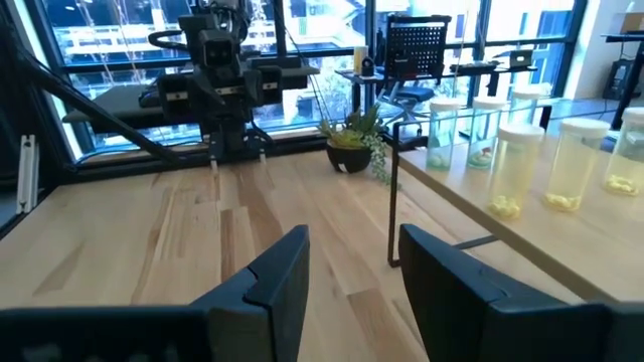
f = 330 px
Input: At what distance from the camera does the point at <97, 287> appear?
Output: 389 millimetres
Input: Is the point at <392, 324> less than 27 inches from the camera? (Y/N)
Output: Y
